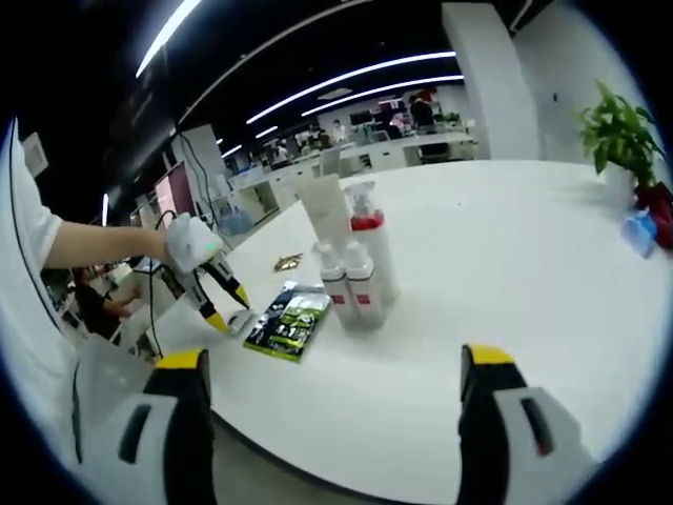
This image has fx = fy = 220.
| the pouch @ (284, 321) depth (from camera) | 0.33 m |
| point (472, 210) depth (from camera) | 0.45 m |
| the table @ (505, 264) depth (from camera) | 0.27 m |
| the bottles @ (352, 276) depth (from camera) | 0.24 m |
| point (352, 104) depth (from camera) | 4.70 m |
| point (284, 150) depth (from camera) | 4.84 m |
